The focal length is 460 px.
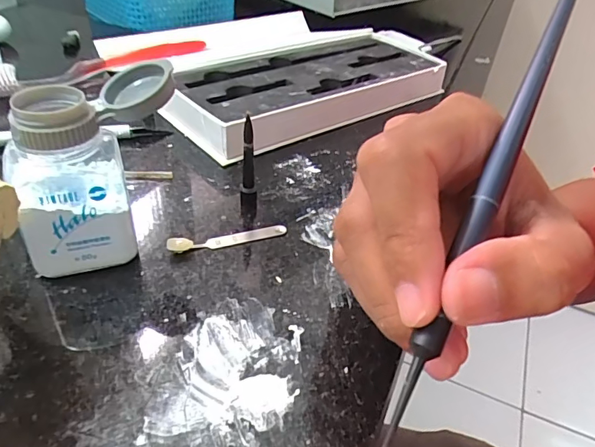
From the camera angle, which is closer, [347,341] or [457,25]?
[347,341]

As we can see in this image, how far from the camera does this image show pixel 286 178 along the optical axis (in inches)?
10.38

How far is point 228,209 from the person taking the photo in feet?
0.780

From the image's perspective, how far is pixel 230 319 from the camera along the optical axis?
7.22 inches

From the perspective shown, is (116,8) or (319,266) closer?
(319,266)

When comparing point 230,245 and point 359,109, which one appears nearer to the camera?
point 230,245

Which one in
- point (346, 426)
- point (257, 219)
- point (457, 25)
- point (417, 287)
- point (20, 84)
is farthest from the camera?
point (457, 25)

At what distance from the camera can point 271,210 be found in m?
0.241

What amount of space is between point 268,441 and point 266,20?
40.6 centimetres

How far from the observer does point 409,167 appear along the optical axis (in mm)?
118

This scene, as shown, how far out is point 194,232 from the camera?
223 millimetres

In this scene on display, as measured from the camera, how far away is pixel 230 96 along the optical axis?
0.951 ft

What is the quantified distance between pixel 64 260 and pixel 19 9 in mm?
418

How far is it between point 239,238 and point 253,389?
0.079 metres

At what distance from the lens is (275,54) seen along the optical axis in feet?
1.165

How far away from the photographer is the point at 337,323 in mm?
186

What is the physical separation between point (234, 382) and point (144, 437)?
0.033 meters

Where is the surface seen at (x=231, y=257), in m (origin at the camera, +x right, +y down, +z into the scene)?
(-0.030, 0.016, 0.211)

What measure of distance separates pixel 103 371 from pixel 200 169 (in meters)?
0.133

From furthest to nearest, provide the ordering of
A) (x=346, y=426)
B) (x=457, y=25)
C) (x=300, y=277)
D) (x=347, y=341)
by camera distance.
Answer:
(x=457, y=25) > (x=300, y=277) > (x=347, y=341) > (x=346, y=426)

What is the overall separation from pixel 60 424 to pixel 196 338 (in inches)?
2.00

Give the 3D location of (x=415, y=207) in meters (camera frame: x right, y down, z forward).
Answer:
(0.030, -0.004, 0.118)

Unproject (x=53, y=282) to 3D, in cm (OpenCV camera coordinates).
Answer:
(-10.0, 2.4, 19.0)
